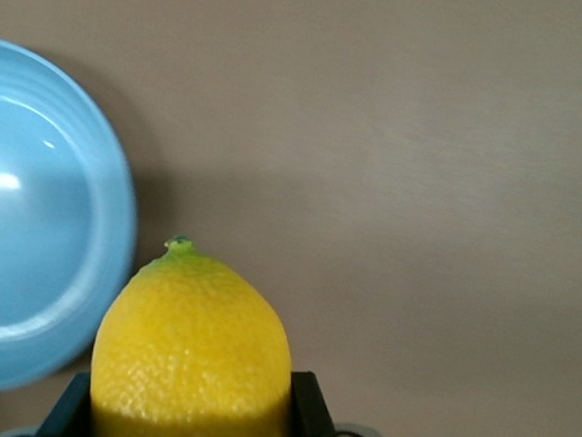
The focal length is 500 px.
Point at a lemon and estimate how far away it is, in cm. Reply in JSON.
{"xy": [192, 365], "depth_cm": 12.4}
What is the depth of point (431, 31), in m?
0.275
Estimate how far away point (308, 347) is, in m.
0.290
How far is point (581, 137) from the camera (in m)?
0.271
